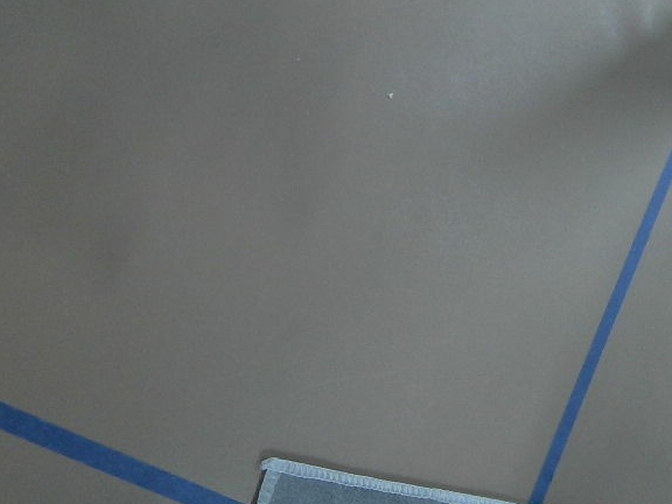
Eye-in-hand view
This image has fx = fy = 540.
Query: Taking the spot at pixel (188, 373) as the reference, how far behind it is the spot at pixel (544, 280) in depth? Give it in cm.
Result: About 7 cm further away.
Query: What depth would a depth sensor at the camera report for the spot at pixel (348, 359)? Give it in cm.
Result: It's roughly 28 cm from the lens.
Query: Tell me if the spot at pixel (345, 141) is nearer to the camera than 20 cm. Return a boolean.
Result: false
